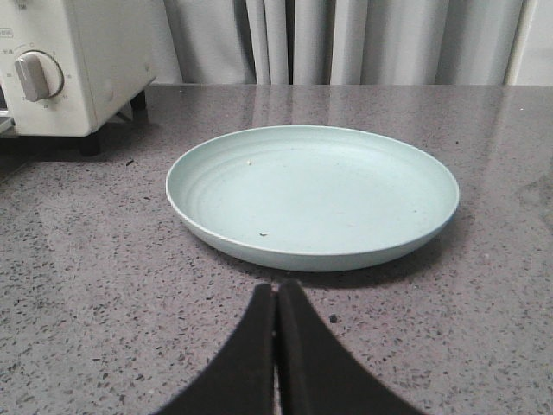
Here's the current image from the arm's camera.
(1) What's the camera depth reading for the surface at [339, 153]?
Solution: 37.4cm.
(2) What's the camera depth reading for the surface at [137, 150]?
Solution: 40.6cm.
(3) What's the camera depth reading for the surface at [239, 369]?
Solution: 7.4cm.
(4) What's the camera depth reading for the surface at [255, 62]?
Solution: 63.6cm.
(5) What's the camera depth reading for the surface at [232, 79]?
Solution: 66.9cm.
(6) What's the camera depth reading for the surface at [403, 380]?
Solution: 18.2cm.
